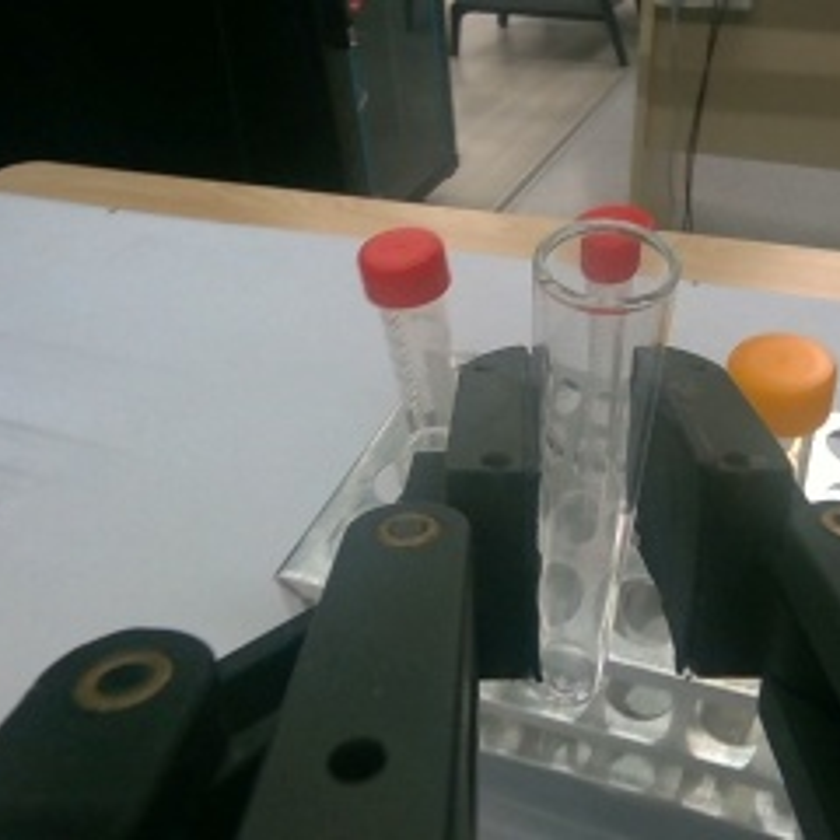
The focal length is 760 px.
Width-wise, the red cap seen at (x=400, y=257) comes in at 0.8 inches.
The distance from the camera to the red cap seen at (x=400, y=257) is 6.9 inches.
